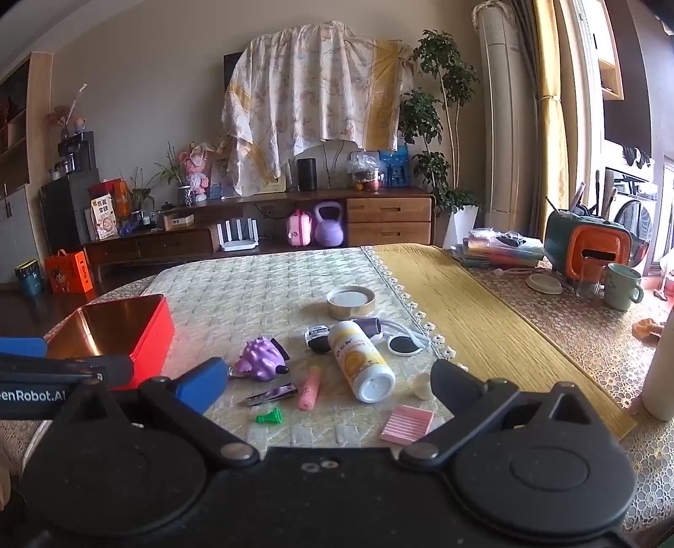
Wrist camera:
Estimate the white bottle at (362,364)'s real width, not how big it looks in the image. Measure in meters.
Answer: Roughly 0.043 m
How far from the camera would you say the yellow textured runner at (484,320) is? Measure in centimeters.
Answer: Roughly 44.4 cm
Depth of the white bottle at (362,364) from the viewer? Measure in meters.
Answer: Roughly 0.305 m
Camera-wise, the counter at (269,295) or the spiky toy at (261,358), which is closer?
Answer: The spiky toy
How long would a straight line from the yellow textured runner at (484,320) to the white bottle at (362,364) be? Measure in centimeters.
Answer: Roughly 25.0 cm
